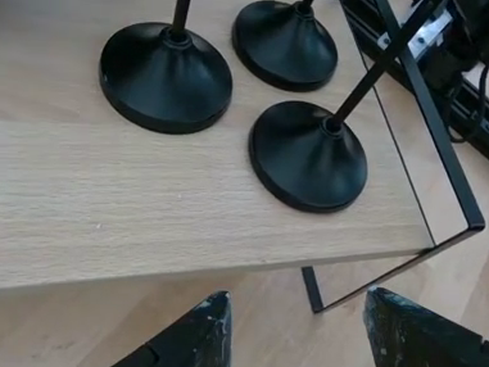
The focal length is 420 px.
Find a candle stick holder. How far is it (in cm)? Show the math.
Location: (164, 71)
Opposite edges: (135, 25), (195, 131)
Span in the image = sqrt((195 - 135)^2 + (131 - 25)^2) = 122 px
Physical span ≈ 6.5 cm
Distance from the camera = focal length * physical span / span in the image = 420 * 6.5 / 122 = 22.4 cm
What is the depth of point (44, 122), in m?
0.19
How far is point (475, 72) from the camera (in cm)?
58.9
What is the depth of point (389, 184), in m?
0.24
